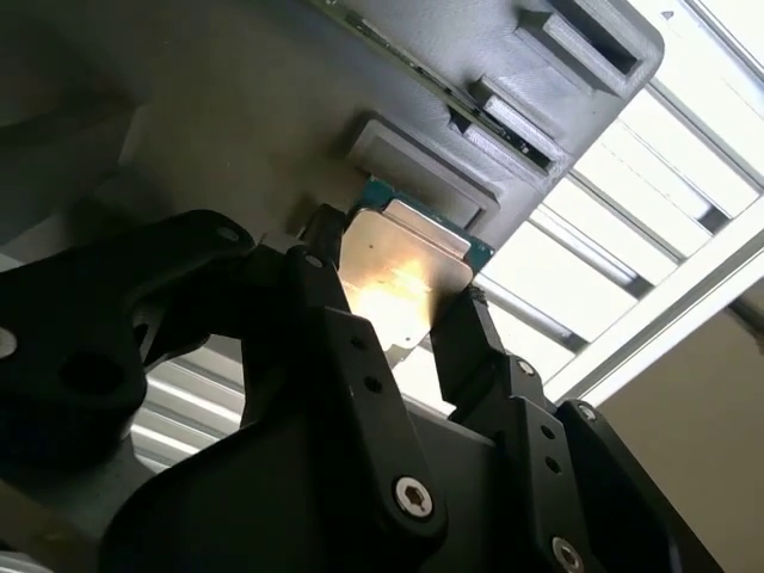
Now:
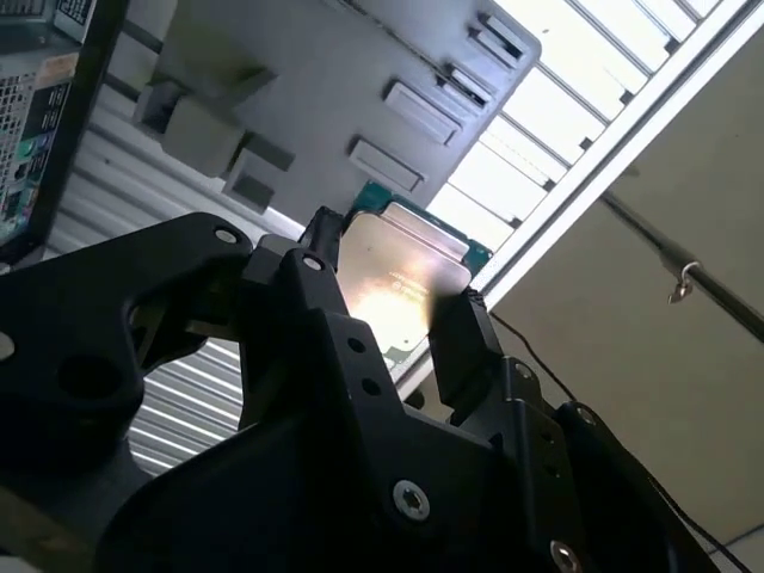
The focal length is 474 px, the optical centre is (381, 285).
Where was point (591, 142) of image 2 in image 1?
[726, 221]
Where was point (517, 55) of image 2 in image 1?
[623, 62]
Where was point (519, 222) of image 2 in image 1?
[587, 343]
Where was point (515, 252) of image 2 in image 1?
[574, 385]
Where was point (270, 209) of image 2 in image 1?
hidden
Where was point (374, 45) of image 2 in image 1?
[324, 47]
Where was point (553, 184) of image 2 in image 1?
[650, 287]
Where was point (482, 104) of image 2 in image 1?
[543, 165]
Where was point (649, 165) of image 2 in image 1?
hidden
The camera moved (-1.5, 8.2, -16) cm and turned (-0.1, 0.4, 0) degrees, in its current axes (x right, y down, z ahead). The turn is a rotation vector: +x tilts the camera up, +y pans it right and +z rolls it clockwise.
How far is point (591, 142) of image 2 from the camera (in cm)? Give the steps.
Same point in image 1: (726, 221)
Lens distortion: small
Corrected for the turn = (726, 221) rotated by (0.1, -0.4, 0) degrees = (721, 220)
Disparity in x = 721 − 591 = 130 px
Pixels from centre = 721 − 381 = 340 px
Depth = (focal length × move right − pixels from centre × move ahead) / disparity = (474 × (-1.5) − 340 × (-16)) / 130 = (-711 − (-5440)) / 130 = 4729 / 130 = 36.4 cm
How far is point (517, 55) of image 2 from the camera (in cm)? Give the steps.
Same point in image 1: (623, 62)
Lens distortion: small
Corrected for the turn = (623, 62) rotated by (0.1, -0.4, 0) degrees = (619, 62)
Disparity in x = 619 − 517 = 102 px
Pixels from centre = 619 − 381 = 238 px
Depth = (focal length × move right − pixels from centre × move ahead) / disparity = (474 × (-1.5) − 238 × (-16)) / 102 = (-711 − (-3808)) / 102 = 3097 / 102 = 30.4 cm
